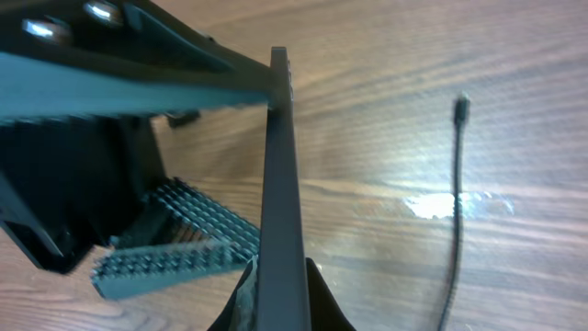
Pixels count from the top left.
Work out how far point (404, 304) is from the camera's viewpoint.
25.6 centimeters.

I'd like the distance from the camera to point (553, 259).
22.6 centimeters.

Could you check which is nearer to the camera, point (449, 257) or point (220, 268)?
Point (220, 268).

